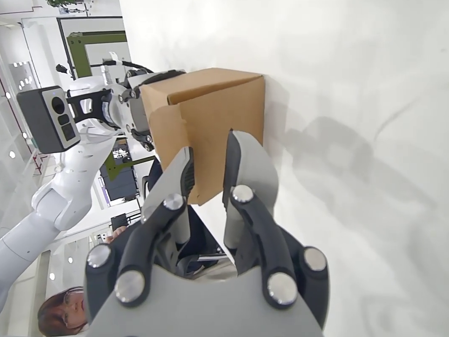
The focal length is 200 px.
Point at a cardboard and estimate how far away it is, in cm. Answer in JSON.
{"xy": [195, 109], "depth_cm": 13.4}
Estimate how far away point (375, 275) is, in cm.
11.8
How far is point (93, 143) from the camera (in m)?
0.37
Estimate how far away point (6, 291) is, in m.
0.41
